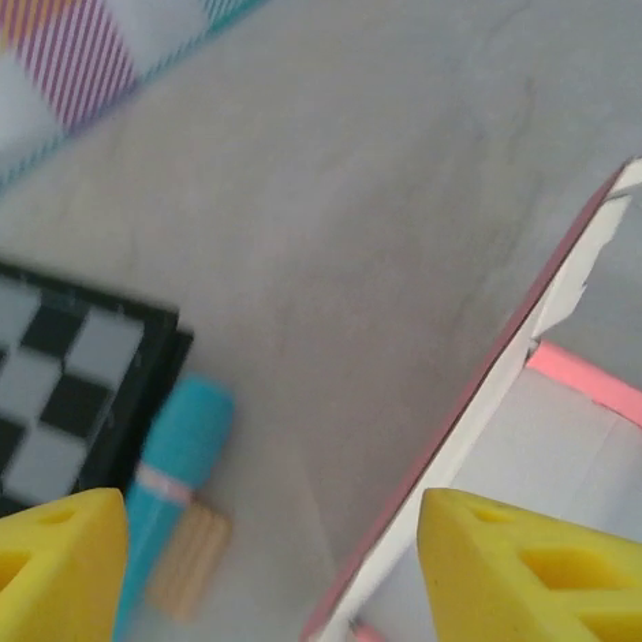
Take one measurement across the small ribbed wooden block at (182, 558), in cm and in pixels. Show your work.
Actual size ≈ 3.0 cm
Endpoints: (165, 550), (211, 574)
Size in the image = √((211 − 165)² + (574 − 550)²) = 52 px
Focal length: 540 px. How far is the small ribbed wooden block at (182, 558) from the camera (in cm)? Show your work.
Depth = focal length × actual size ÷ size in the image = 540 × 3.0 ÷ 52 = 31.2 cm
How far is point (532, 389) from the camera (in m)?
0.34
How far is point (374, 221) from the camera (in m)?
0.41
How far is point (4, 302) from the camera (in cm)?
37.0
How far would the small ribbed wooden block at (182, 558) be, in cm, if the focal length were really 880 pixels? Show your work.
Depth = focal length × actual size ÷ size in the image = 880 × 3.0 ÷ 52 = 50.8 cm
